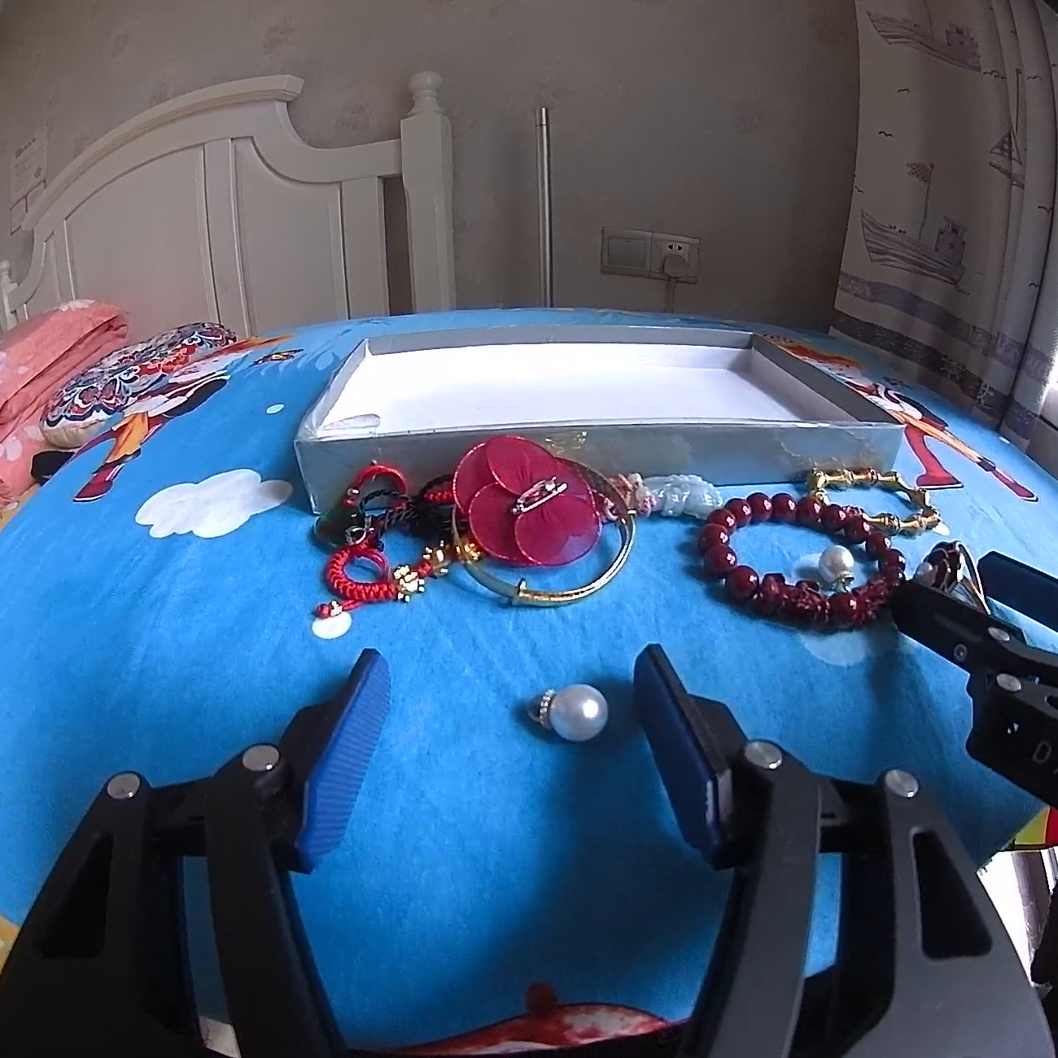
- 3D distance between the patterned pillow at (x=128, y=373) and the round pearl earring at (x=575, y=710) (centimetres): 75.7
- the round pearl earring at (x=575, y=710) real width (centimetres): 1.6
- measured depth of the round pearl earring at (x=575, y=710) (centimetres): 11.0
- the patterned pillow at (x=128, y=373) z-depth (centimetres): 53.5
